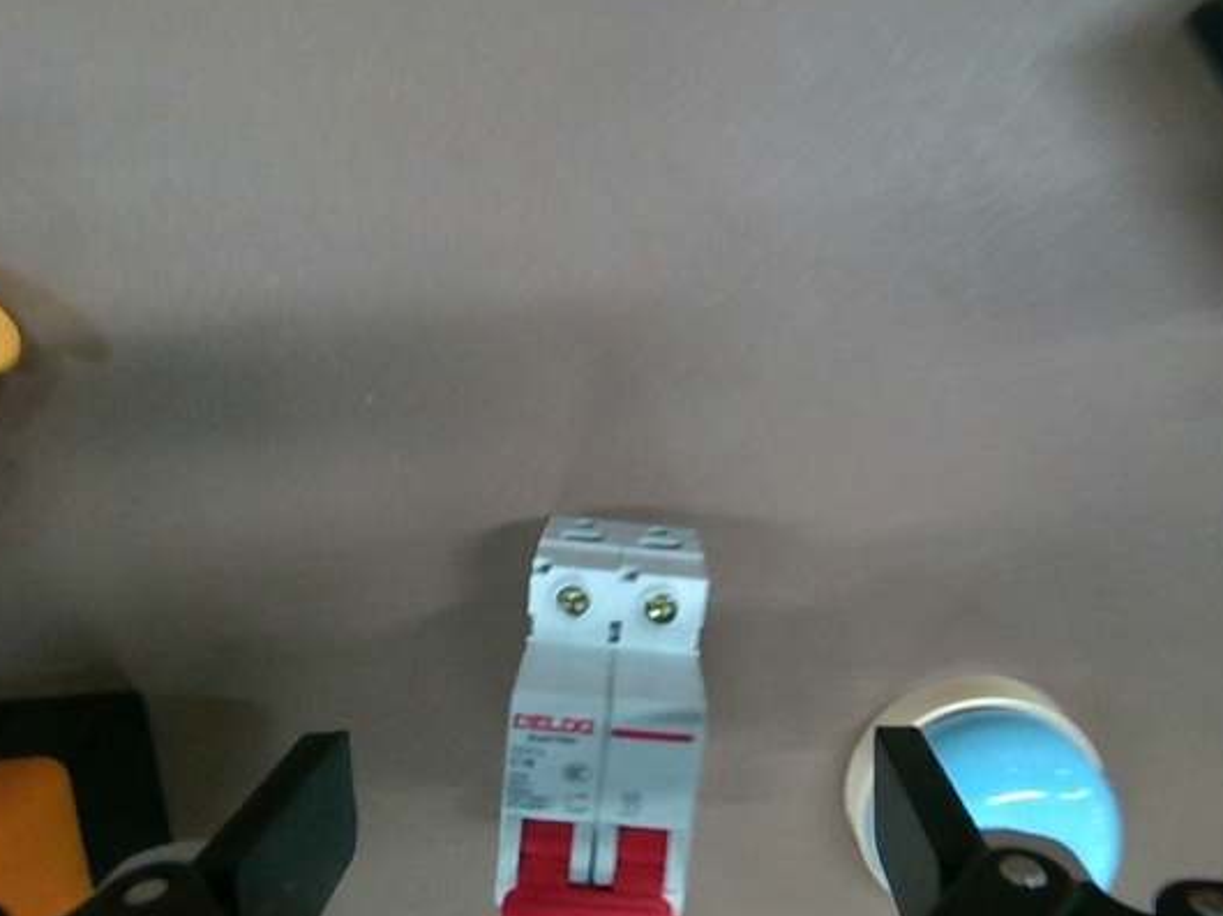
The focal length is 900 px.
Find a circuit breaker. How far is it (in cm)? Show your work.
Position in the image: (605, 755)
Edges: (509, 720), (704, 737)
Span in pixels = sqrt((704 - 509)^2 + (737 - 720)^2) = 196 px
True span ≈ 3.6 cm
Depth = focal length * true span / span in pixels = 900 * 3.6 / 196 = 16.5 cm
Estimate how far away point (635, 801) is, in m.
0.165
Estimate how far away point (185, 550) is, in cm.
22.0
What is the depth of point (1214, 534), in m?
0.227
